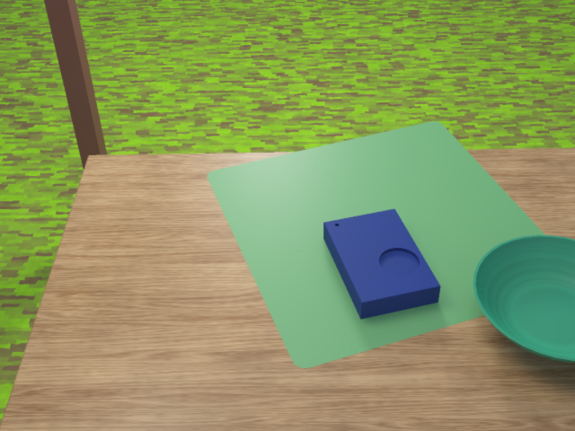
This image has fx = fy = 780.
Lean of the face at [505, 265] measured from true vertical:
46 degrees
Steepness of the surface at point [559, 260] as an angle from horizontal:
42 degrees
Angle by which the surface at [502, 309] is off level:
28 degrees
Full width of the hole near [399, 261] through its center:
46 mm
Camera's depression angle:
40 degrees
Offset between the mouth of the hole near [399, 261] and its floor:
5 mm
